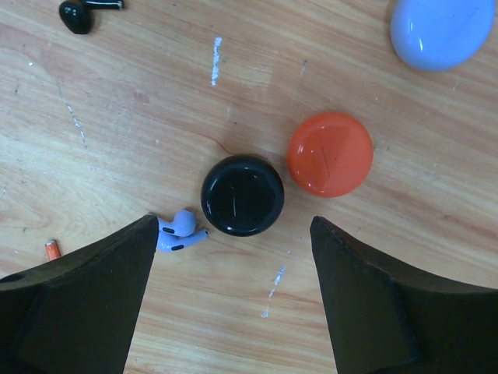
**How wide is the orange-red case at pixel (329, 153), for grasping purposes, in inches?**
1.9 in

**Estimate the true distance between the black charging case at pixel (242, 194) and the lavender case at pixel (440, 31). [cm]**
13.3 cm

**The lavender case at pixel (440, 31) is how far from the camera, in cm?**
15.3 cm

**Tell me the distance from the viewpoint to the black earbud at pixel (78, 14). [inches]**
6.1 in

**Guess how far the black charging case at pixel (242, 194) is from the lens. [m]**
0.171 m

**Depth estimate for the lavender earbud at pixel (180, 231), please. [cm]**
18.3 cm

